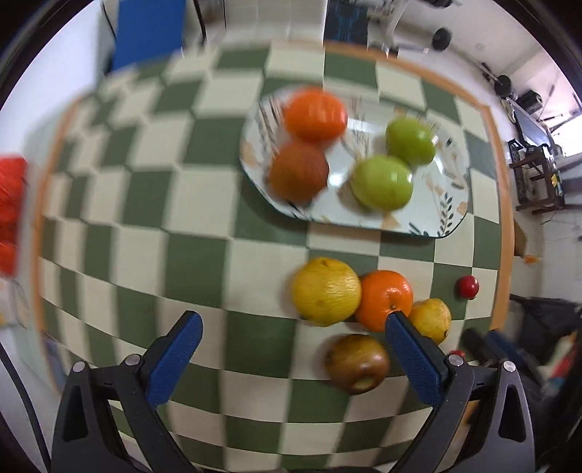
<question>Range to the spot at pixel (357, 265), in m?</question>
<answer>0.229 m</answer>
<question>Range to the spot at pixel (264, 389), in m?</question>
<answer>0.220 m</answer>
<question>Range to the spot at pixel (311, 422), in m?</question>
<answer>0.222 m</answer>
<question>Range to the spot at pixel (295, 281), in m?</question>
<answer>0.186 m</answer>
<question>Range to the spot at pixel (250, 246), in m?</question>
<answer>0.224 m</answer>
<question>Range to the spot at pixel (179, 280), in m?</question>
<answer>0.219 m</answer>
